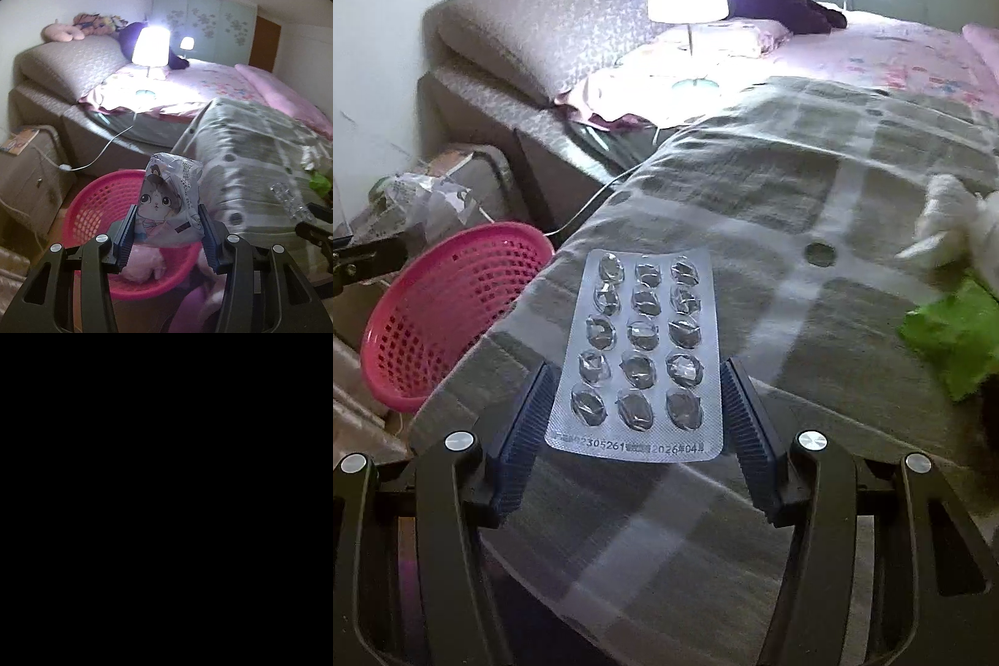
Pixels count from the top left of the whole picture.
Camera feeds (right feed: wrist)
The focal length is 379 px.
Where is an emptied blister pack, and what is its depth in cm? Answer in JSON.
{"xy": [640, 358], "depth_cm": 12.9}
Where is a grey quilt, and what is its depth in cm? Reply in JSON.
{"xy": [824, 193], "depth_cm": 19.8}
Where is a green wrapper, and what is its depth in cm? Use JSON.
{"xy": [959, 334], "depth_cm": 10.7}
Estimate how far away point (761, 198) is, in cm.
20.5
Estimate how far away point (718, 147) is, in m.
0.249
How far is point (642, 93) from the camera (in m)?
0.821
